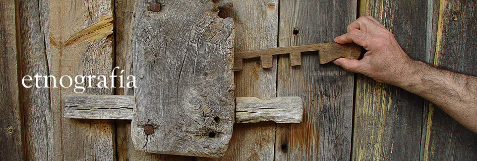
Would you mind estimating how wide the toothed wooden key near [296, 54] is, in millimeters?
34 millimeters
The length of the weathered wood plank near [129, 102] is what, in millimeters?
411 millimeters
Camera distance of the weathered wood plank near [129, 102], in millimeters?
591 millimeters
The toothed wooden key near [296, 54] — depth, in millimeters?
612 millimeters
